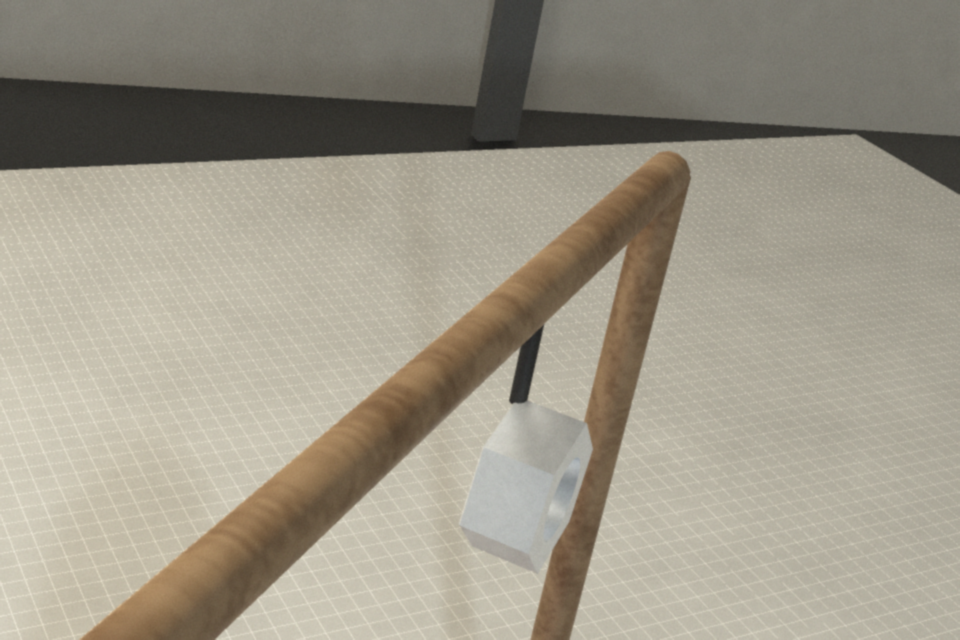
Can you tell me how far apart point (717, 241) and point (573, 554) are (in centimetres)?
53.1

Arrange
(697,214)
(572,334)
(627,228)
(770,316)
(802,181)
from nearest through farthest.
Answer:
1. (627,228)
2. (572,334)
3. (770,316)
4. (697,214)
5. (802,181)

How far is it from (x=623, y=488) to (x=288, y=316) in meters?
0.187

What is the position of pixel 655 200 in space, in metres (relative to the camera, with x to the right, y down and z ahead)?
(0.035, -0.024, 0.282)

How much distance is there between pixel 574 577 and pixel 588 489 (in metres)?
0.026

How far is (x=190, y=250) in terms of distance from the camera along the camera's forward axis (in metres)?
0.724

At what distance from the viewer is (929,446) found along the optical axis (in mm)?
678

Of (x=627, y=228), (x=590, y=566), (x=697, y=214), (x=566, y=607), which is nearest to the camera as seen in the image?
(x=627, y=228)

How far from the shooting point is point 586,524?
0.341 m

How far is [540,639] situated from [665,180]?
13.2 centimetres

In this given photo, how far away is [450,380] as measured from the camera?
205 millimetres

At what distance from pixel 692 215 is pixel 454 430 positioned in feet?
1.051

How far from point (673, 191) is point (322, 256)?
468 millimetres

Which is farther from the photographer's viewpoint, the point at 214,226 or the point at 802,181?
the point at 802,181

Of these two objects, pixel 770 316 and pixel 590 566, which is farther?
pixel 770 316

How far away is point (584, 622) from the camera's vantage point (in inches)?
20.46

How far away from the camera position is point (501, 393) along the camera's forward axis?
25.70 inches

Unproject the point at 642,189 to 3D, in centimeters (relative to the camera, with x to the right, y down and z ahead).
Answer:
(3.2, -2.6, 28.0)

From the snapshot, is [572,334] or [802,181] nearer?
[572,334]

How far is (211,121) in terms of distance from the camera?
9.388 ft

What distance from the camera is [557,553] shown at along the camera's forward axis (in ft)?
1.141

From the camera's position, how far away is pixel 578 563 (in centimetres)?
34.7

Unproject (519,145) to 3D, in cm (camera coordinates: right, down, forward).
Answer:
(8.5, -37.4, 304.3)
